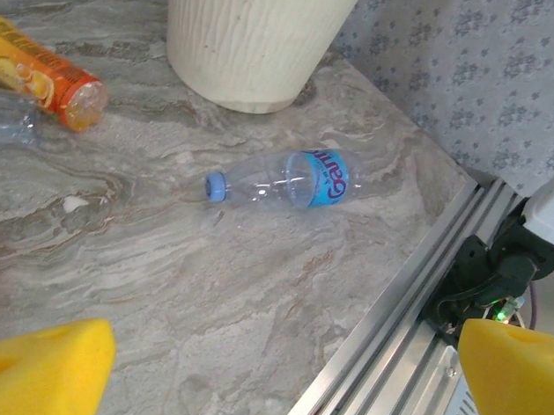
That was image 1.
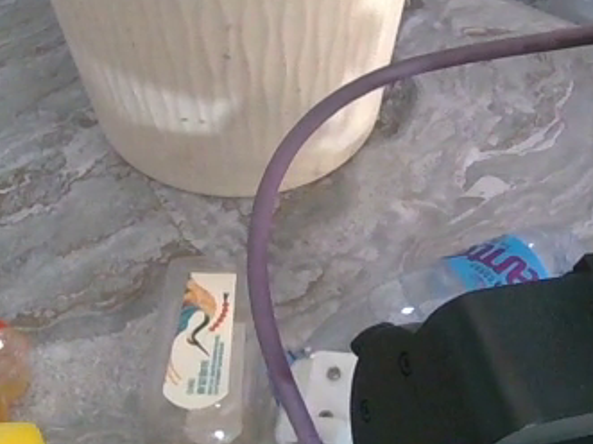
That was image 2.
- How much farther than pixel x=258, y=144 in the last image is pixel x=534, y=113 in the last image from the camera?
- roughly 10.5 cm
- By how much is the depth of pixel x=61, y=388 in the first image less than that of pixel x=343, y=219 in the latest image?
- 41.9 cm
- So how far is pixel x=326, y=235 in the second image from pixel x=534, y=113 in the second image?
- roughly 21.4 cm
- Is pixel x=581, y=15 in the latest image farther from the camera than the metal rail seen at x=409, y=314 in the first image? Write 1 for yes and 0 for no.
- 1
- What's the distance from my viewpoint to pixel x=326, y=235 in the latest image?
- roughly 48.5 cm
